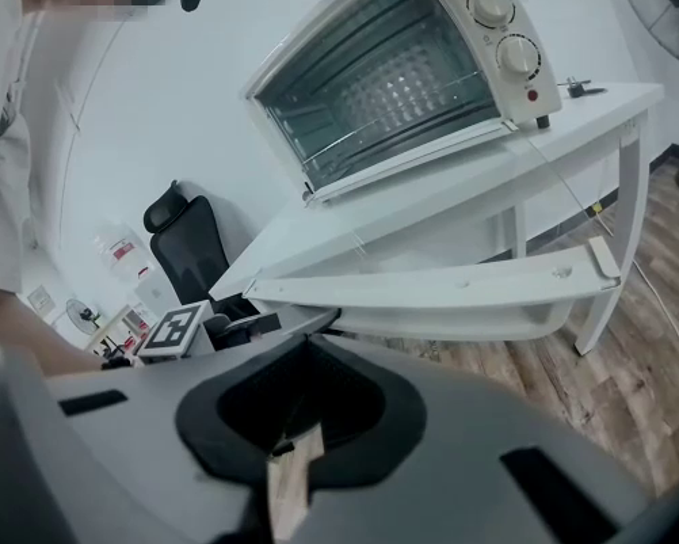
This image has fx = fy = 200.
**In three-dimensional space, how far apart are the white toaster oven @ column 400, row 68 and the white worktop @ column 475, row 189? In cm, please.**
36.5

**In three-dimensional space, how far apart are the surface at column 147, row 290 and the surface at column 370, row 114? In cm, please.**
162.0

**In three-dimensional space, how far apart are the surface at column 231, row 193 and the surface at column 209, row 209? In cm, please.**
12.7

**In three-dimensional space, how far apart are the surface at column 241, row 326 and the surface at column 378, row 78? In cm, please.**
54.2

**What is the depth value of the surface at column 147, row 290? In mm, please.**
1049

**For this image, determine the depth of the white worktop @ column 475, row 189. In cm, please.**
19.0

